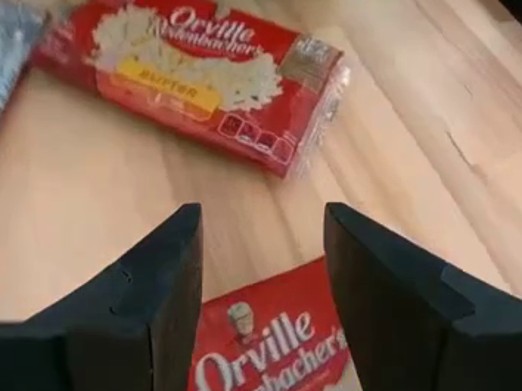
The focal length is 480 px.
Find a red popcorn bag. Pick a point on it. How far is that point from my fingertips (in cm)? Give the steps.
Where the fingertips would meet: at (271, 219), depth: about 10.9 cm
Red popcorn bag: at (235, 78), depth: about 27.4 cm
Forward = object depth - fingertip depth = 27.4 - 10.9 = 16.5 cm
Right of the fingertips: about -0.5 cm
Down from the fingertips: about -5.3 cm
Total distance = sqrt(forward^2 + right^2 + down^2) = sqrt(16.5^2 + (-0.5)^2 + (-5.3)^2) = 17.3 cm
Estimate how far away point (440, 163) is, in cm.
26.7
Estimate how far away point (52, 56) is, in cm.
28.0
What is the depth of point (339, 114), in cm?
28.3
